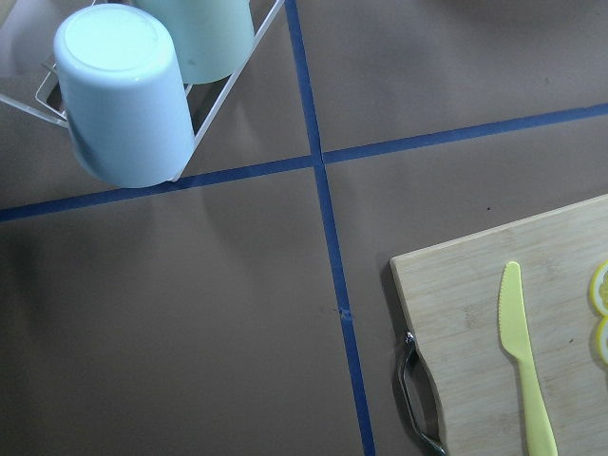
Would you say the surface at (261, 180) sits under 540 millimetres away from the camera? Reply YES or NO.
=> YES
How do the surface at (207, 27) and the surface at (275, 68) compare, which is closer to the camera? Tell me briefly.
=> It's the surface at (207, 27).
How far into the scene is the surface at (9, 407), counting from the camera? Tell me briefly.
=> Around 367 millimetres.
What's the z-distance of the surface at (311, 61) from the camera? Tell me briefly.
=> 376 millimetres from the camera.
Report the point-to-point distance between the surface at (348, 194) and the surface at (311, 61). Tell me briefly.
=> That's roughly 118 millimetres.
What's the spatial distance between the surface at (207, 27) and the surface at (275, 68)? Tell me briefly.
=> It's about 125 millimetres.
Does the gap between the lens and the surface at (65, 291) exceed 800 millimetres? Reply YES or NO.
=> NO
